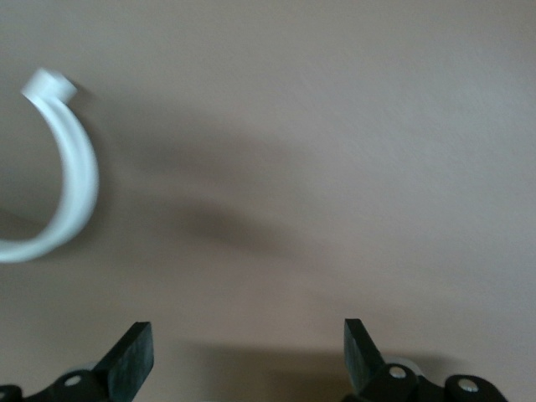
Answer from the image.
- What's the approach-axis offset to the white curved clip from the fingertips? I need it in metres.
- ~0.102 meters
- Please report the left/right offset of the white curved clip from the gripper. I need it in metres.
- left 0.166 meters
